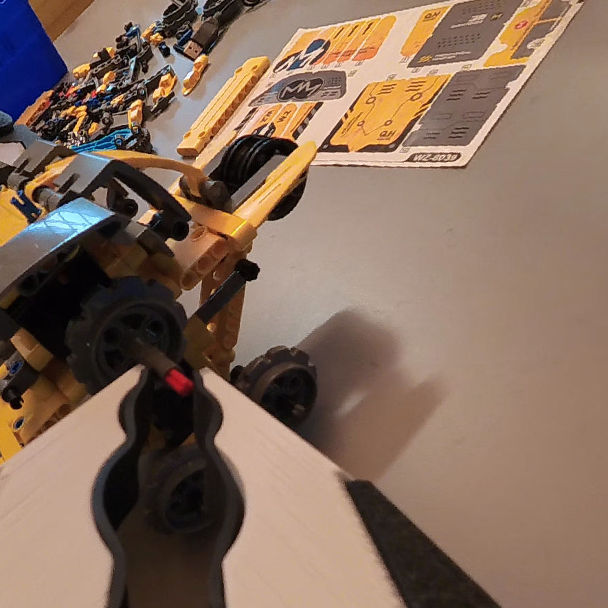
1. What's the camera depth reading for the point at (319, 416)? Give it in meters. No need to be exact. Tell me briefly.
The point at (319, 416) is at a depth of 0.23 m.
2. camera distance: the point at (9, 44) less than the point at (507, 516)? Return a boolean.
false
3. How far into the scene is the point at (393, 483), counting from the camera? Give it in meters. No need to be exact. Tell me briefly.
The estimated depth of the point at (393, 483) from the camera is 0.20 m.
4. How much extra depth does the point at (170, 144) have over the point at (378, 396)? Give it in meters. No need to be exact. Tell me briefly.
With the point at (378, 396) set to zero depth, the point at (170, 144) sits at 0.23 m.
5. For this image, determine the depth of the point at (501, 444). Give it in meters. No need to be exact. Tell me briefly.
The point at (501, 444) is at a depth of 0.20 m.
